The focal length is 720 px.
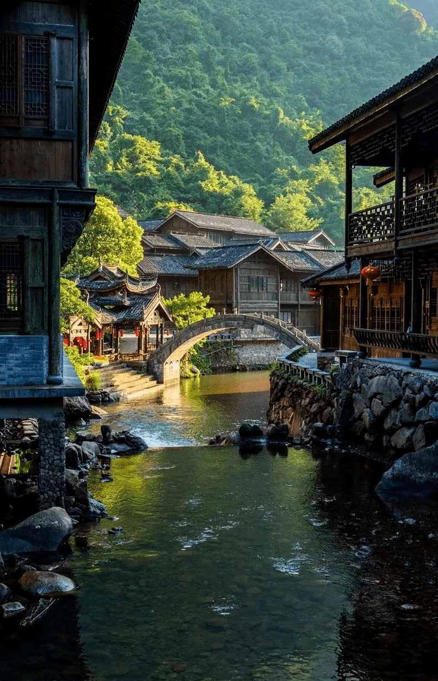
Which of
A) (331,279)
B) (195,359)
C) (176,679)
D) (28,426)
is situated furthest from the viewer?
(195,359)

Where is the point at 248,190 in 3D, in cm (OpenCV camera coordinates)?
(321, -1631, 7838)

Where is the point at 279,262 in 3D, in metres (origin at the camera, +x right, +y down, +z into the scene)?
(4.20, -5.41, 49.91)

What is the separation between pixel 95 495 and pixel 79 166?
7361 mm

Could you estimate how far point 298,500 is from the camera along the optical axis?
51.8 feet

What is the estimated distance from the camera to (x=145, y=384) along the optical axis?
38.8 meters

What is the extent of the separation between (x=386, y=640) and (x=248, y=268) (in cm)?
4199

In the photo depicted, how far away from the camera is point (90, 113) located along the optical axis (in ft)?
61.8

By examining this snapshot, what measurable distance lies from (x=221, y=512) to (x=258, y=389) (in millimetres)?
25403

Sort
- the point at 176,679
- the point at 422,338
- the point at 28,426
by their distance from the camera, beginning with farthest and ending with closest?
the point at 28,426, the point at 422,338, the point at 176,679

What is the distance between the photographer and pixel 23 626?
31.6 feet

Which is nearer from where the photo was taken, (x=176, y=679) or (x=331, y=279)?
(x=176, y=679)

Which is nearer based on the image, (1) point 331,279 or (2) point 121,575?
(2) point 121,575

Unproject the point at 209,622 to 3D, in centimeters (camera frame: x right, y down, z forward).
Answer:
(-14, 386, 986)

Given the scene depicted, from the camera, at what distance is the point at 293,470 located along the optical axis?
729 inches

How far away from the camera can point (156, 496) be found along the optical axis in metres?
16.1

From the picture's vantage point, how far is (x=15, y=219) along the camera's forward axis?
12789 millimetres

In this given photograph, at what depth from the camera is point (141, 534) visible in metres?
13.4

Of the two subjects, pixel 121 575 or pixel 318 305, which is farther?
pixel 318 305

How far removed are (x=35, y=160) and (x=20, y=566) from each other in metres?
6.96

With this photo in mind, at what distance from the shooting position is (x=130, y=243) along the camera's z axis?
47.3 metres

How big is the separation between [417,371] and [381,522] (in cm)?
499

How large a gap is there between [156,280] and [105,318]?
7874 mm
